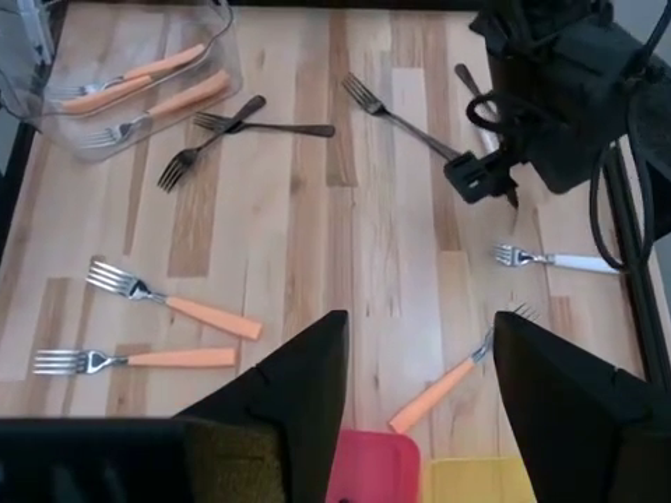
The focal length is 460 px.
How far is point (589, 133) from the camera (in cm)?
33.5
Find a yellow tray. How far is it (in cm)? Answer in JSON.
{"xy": [462, 481], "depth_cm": 45.3}
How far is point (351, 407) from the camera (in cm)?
47.1
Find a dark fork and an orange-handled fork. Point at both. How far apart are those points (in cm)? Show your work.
Dark fork: at (182, 162), depth: about 55.3 cm
Orange-handled fork: at (108, 277), depth: about 50.4 cm
Gap across the image: about 15.1 cm
Depth gap = 55.3 - 50.4 = 4.9 cm
Distance = sqrt(gap across the image^2 + depth gap^2) = sqrt(15.1^2 + 4.9^2) = 15.9 cm
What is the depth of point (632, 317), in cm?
52.0
